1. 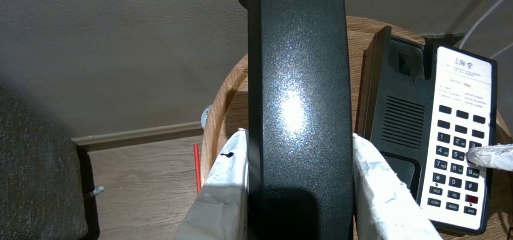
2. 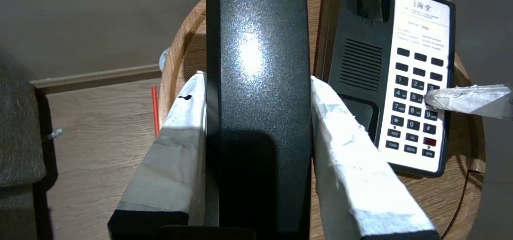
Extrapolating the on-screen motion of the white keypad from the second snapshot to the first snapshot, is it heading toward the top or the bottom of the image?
the bottom

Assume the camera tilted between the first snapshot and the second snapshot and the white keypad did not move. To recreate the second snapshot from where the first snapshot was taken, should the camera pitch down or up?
down

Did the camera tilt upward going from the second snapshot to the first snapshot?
yes

